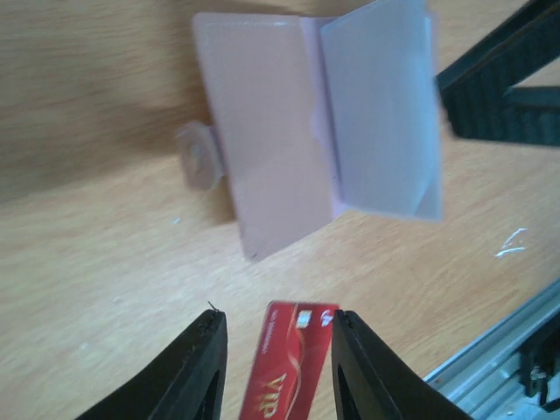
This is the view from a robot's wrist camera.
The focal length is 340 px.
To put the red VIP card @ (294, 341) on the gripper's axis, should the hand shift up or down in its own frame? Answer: down
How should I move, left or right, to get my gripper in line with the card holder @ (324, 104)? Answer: right
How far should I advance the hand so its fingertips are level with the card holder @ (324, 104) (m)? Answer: 0.116
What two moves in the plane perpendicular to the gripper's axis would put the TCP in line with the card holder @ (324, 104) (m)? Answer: 0.022 to the right and 0.042 up
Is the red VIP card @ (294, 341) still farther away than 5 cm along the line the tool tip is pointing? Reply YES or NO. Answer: YES
